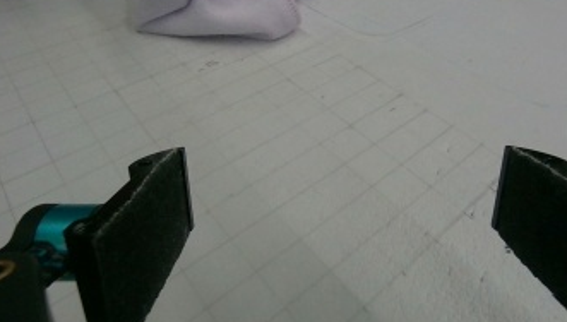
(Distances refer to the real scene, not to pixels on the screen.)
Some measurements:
est. distance point (x=36, y=69) to point (x=199, y=316): 20.9 centimetres.
point-to-point distance point (x=353, y=120)–point (x=122, y=177): 12.8 centimetres.
nearer item, point (x=244, y=190) vs point (x=521, y=190): Point (x=521, y=190).
point (x=525, y=137) camera range: 20.7 centimetres.
depth at point (x=353, y=120): 21.6 centimetres.
point (x=36, y=69) observed depth: 25.3 centimetres.
depth separation point (x=199, y=316) to point (x=122, y=177): 4.6 centimetres.
